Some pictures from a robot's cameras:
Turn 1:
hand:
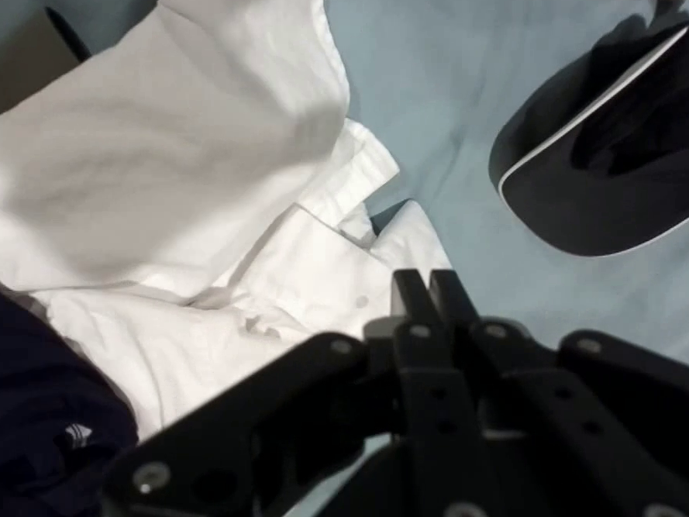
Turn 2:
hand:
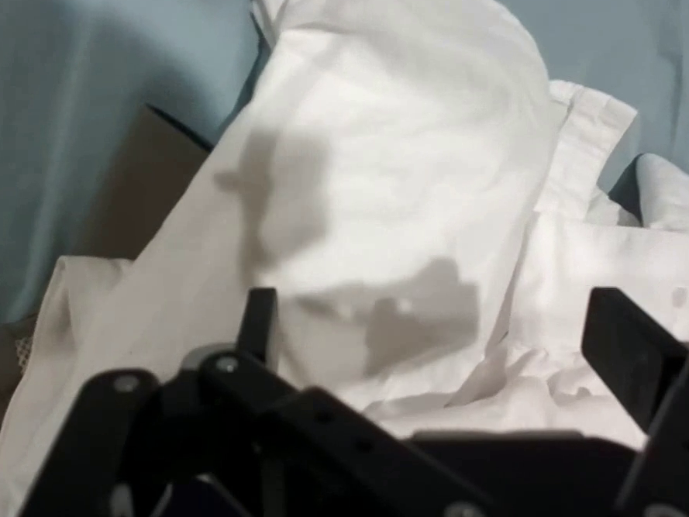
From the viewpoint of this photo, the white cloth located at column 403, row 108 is 10.2 inches away.
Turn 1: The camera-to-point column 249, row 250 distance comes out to 15.1 inches.
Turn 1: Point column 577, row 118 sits 15.2 inches from the camera.
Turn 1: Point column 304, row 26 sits 14.0 inches from the camera.
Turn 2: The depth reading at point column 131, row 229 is 10.6 inches.
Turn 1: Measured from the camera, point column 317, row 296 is 15.5 inches away.
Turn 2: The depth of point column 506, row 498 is 3.3 inches.
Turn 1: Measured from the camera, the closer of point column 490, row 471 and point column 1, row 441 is point column 490, row 471.
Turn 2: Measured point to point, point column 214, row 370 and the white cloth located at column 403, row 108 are 7.1 inches apart.
